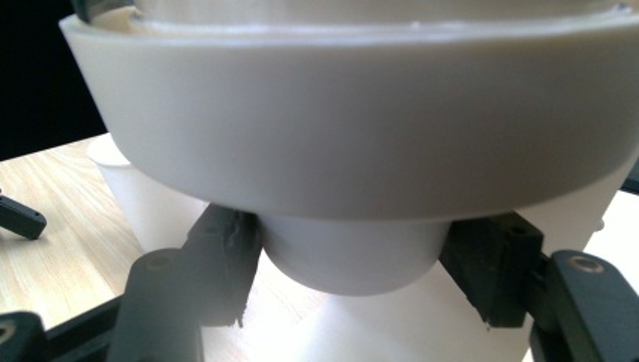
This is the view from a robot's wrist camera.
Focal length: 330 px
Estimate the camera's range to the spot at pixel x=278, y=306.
About 22.7cm

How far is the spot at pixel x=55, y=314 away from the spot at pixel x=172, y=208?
About 10.0cm

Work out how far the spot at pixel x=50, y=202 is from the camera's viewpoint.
About 33.2cm

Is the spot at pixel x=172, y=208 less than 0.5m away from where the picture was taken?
Yes

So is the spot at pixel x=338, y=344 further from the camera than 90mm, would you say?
Yes

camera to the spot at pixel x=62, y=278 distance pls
About 24.8cm

